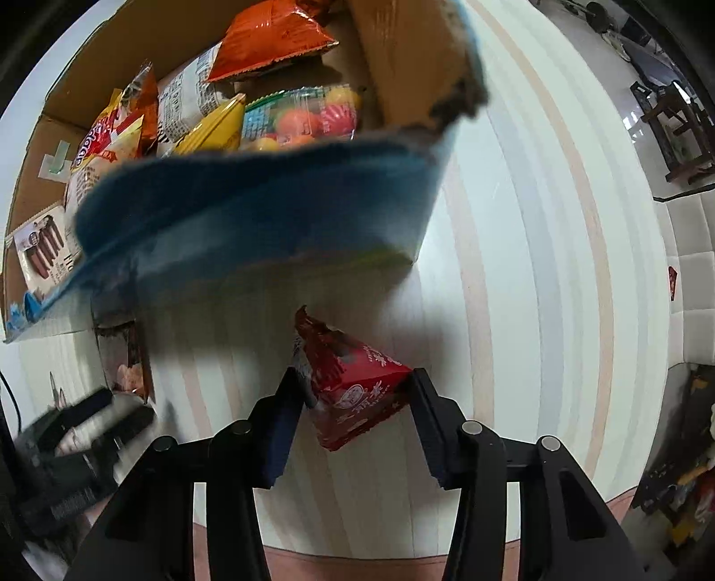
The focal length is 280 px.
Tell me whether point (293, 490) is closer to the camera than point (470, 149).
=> Nope.
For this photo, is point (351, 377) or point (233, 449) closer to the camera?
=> Point (233, 449).
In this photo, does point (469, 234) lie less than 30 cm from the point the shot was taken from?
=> Yep.
